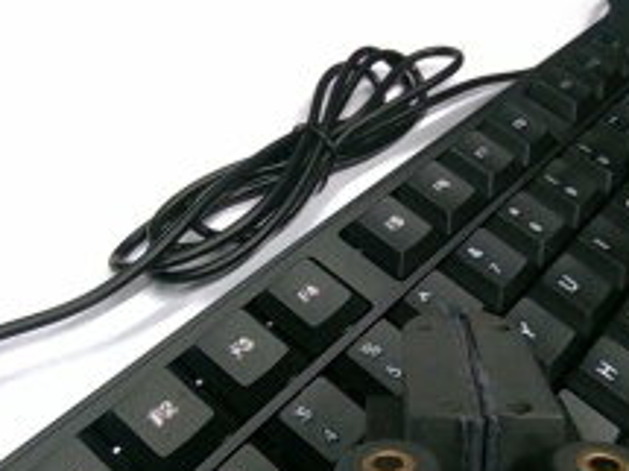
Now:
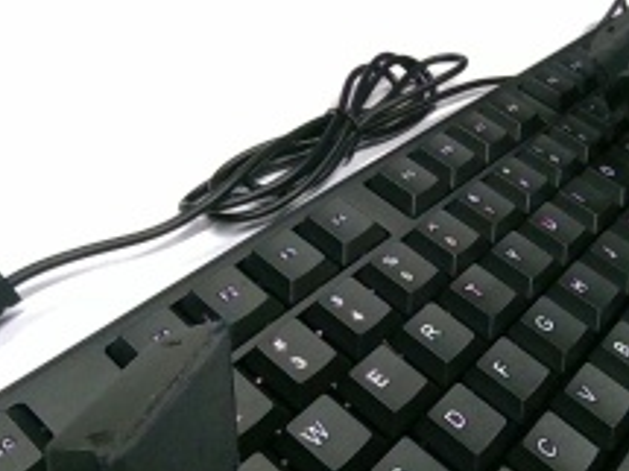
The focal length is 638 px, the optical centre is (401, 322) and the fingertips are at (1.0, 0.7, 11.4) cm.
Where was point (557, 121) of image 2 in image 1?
[573, 139]
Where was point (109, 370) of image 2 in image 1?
out of view
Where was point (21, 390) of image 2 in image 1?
out of view
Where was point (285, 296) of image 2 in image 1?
[237, 409]
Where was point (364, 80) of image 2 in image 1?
[340, 82]
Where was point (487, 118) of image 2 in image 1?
[489, 139]
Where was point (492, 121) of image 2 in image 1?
[496, 142]
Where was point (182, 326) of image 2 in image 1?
[102, 468]
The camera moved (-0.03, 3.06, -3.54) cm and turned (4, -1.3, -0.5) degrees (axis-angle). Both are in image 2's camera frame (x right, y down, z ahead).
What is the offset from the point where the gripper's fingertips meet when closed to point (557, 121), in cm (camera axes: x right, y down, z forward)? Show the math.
Match in image 1: (573, 139)
Lens distortion: small
Corrected for the turn = (573, 139) rotated by (-4, 1.3, 0.5) degrees = (587, 187)
Parallax in y = 187 - 121 = 66 px
Pixels from centre = 187 - 322 = -135 px
Depth = (focal length * move down - pixels from centre * move ahead) / parallax = (638 * 3.06 - (-135) * (-3.54)) / 66 = (1952.28 - 477.9) / 66 = 1474.38 / 66 = 22.3 cm
Right of the camera = (x - centre x) * depth / focal length = (557 - 401) * 22.3 / 638 = 5.5 cm
Down from the camera = (y - centre y) * depth / focal length = (121 - 322) * 22.3 / 638 = -7.0 cm
Offset = (right, down, depth) - fingertips = (5.5, -7.0, 22.3) - (1.0, 0.7, 11.4) = (4.5, -7.7, 10.9) cm
Is that point where the fingertips would close? no
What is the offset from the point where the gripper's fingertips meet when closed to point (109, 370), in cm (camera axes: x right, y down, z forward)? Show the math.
Match in image 1: out of view, so can't triangulate
Depth by eye ~ 13.6 cm
Right of the camera = (x - centre x) * depth / focal length = (109 - 401) * 13.6 / 638 = -6.2 cm
Down from the camera = (y - centre y) * depth / focal length = (370 - 322) * 13.6 / 638 = 1.0 cm
Offset = (right, down, depth) - fingertips = (-6.2, 1.0, 13.6) - (1.0, 0.7, 11.4) = (-7.2, 0.3, 2.2) cm
Is that point where the fingertips would close? no
